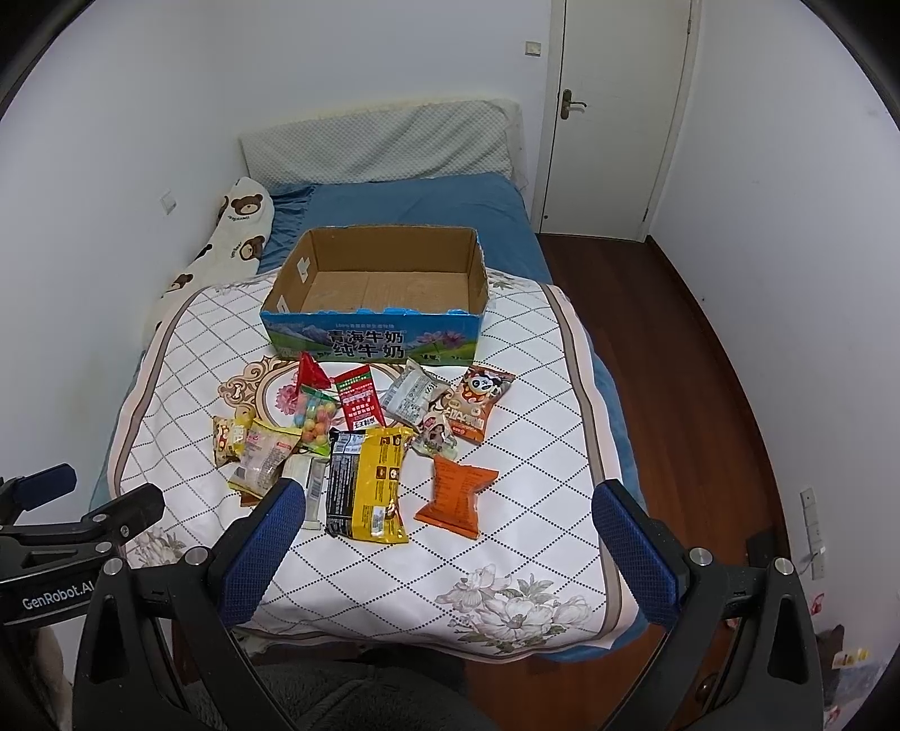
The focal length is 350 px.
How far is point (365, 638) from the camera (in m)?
0.322
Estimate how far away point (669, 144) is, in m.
1.451
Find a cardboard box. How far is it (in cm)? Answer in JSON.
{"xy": [354, 293], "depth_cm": 64.4}
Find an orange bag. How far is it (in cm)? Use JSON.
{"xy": [457, 483], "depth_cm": 43.1}
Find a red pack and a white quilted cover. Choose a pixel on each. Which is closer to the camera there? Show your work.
Red pack: at (354, 387), depth ≈ 51.8 cm
White quilted cover: at (473, 135), depth ≈ 149.6 cm
Comparison: 51.8 < 149.6
Answer: red pack
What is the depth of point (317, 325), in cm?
47.5
